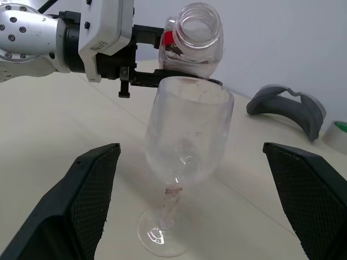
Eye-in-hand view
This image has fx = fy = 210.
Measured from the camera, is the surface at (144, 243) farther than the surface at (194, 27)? Yep
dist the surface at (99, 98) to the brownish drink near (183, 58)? Around 0.379 meters
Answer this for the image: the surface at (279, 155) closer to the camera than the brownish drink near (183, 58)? Yep
